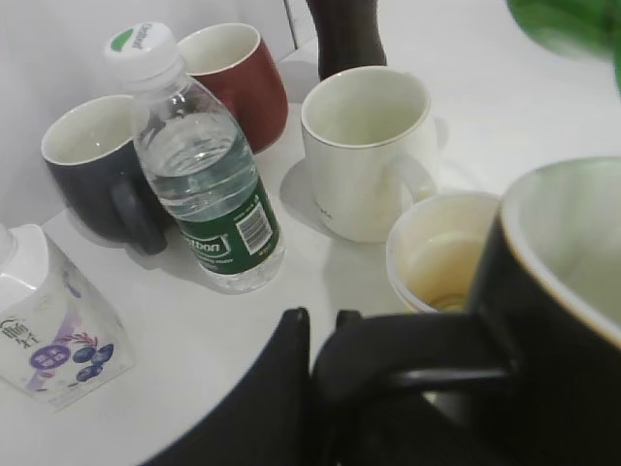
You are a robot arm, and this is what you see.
For my lab report, what is the width of the white mug at 363,155?
=> 0.080 m.
How long is the white mug at 363,155 physically?
=> 0.117 m.
Tell me how far it is between the dark red mug at 237,78 and the white mug at 363,155.
=> 0.144 m.
Determine whether the dark red mug at 237,78 or the white carton at 44,320 is closer to the camera.
=> The white carton.
